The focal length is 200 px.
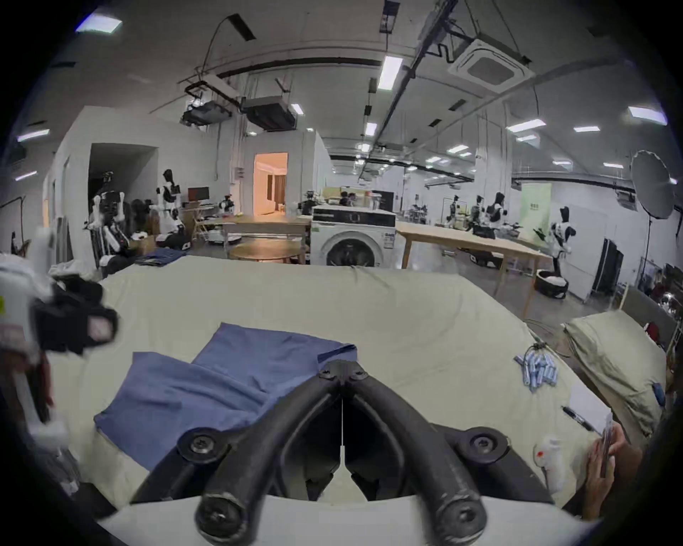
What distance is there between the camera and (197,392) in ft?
0.877

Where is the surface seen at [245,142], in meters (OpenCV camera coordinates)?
(-3.113, -4.281, 5.231)

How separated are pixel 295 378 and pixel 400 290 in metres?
0.572

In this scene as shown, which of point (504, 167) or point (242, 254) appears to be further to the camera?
point (504, 167)

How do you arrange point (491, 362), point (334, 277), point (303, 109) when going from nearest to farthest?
point (491, 362) < point (334, 277) < point (303, 109)

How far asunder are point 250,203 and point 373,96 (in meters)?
5.942

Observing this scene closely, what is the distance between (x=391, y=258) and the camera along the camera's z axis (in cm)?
144.0

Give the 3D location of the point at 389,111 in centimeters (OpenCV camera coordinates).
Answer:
(136.7, -458.6, 443.8)

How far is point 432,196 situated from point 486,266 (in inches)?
171.42

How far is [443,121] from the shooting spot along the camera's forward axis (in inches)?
254.08

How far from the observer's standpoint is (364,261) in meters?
1.483

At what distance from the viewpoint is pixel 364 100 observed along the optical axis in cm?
595.1

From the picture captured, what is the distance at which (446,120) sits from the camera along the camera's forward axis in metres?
6.359

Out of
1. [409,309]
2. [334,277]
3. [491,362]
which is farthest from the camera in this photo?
[334,277]

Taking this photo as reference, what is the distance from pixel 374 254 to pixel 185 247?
11.566 feet

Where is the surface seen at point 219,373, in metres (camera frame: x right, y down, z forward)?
(-0.242, 0.198, 0.323)

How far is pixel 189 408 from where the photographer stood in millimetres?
232

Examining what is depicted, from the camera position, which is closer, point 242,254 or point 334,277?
point 334,277

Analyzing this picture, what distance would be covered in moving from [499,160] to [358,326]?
7.258 metres

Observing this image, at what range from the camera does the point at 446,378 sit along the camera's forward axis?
1.214ft

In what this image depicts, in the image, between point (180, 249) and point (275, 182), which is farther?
point (275, 182)

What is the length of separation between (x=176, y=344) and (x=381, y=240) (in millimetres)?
1290

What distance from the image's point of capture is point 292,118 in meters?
4.869
